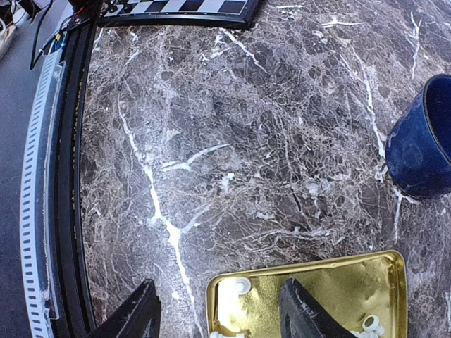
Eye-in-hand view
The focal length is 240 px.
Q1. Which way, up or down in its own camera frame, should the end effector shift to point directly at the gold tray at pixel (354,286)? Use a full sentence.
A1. For pointing at the gold tray, the required shift in the wrist image is down.

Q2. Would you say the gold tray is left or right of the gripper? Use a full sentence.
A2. With respect to the fingers, the gold tray is located on the right.

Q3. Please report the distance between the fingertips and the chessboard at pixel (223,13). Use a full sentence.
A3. The distance separating the chessboard from the fingertips is 31.8 cm.

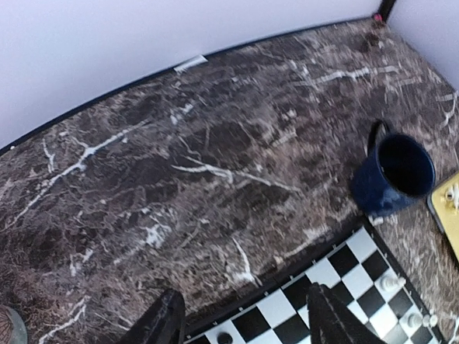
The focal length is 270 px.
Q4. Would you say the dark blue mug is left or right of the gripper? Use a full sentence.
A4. With respect to the fingers, the dark blue mug is located on the right.

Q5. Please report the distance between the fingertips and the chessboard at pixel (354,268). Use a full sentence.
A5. The distance separating the chessboard from the fingertips is 23.8 cm.

